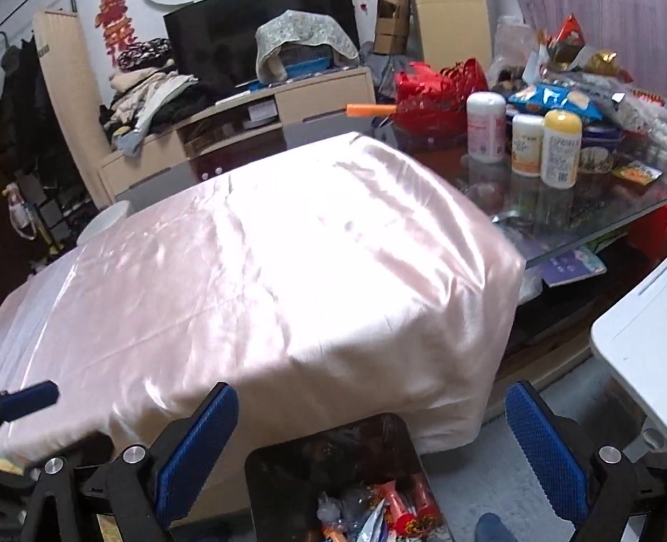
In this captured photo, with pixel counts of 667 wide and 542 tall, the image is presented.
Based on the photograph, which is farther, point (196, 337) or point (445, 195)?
point (445, 195)

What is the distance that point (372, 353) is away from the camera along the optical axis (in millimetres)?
260

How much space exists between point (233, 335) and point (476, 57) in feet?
6.552

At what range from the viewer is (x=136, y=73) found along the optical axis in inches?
54.40

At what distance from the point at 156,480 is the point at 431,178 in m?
0.392

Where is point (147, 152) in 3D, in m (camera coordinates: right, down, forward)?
(-0.945, -0.600, 1.405)

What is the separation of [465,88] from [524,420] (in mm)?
544

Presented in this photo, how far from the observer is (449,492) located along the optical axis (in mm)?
431

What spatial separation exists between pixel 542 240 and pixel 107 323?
507 millimetres

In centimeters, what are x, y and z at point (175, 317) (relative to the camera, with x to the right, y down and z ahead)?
(-16.6, 4.5, 31.6)

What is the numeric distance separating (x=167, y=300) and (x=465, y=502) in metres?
0.527

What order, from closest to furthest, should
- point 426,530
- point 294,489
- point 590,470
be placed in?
point 590,470 → point 426,530 → point 294,489

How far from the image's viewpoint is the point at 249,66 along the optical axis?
1623 mm

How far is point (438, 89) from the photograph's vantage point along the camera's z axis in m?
0.519

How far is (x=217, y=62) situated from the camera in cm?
155.5

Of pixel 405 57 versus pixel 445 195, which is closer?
pixel 445 195

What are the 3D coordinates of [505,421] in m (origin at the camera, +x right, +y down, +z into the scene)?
(0.308, 0.271, 0.496)

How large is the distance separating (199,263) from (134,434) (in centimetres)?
21.7

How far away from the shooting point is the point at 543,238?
293 millimetres

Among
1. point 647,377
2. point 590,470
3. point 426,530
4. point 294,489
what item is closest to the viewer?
point 590,470

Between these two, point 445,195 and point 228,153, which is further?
point 228,153

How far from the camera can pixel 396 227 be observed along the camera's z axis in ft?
1.136

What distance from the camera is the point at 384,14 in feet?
4.900
